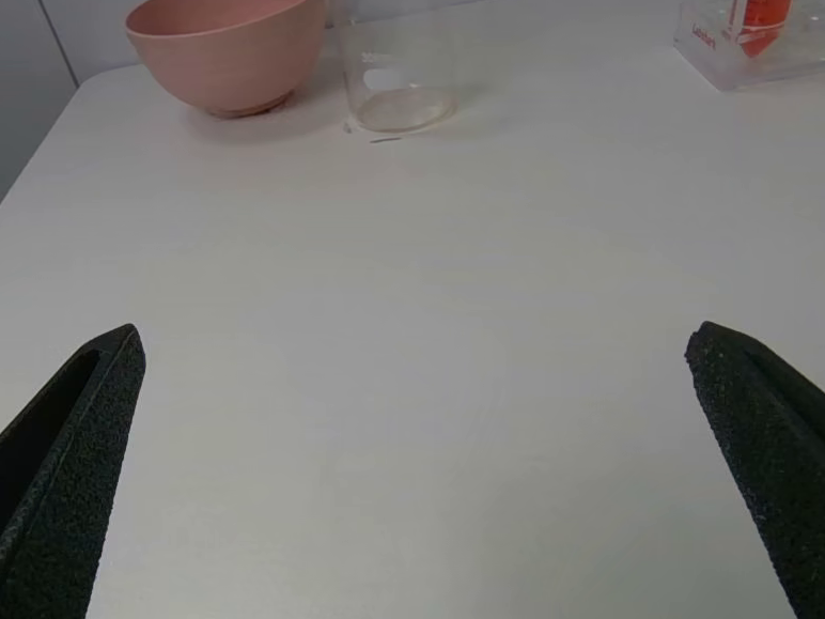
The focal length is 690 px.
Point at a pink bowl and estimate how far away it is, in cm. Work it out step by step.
Position in the image: (224, 37)
Opposite edges: (137, 51), (320, 51)
Size in pixels = 320 − 137 = 183 px
Actual size ≈ 12.7 cm
Depth = focal length × actual size / size in pixels = 690 × 12.7 / 183 = 47.9 cm
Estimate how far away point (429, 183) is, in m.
0.406
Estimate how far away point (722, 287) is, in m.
0.307
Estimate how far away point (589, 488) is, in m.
0.248
